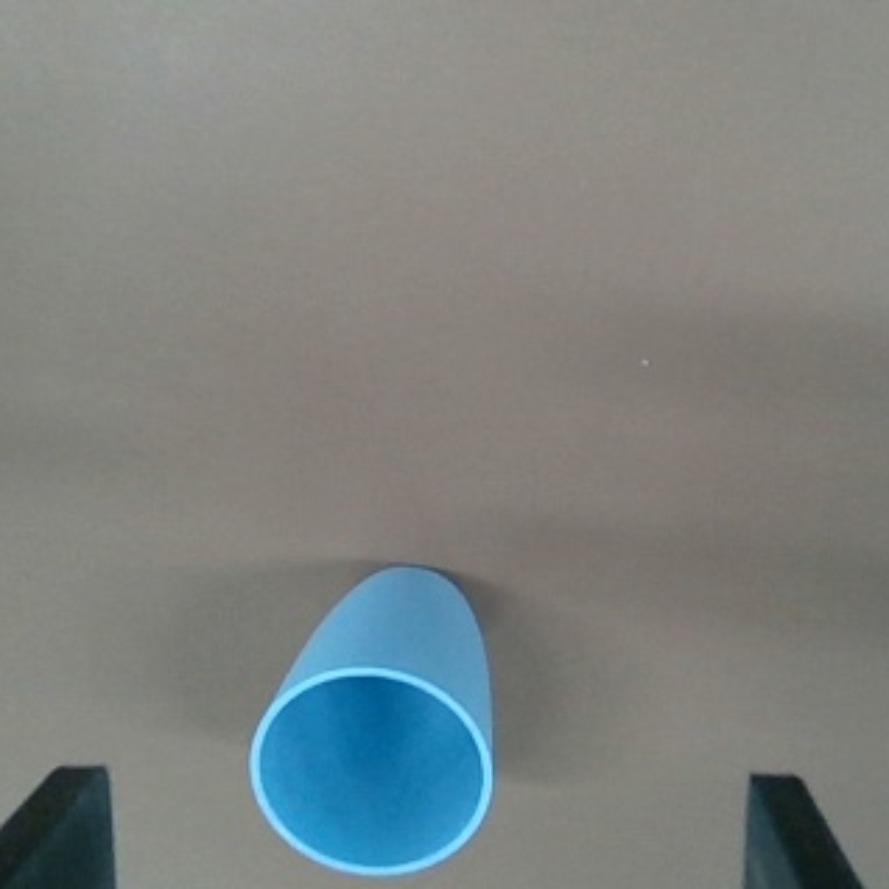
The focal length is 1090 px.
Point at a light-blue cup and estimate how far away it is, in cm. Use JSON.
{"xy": [370, 759], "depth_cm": 40.4}
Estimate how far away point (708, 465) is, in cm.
42.7
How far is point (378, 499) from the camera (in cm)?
43.5
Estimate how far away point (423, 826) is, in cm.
37.1
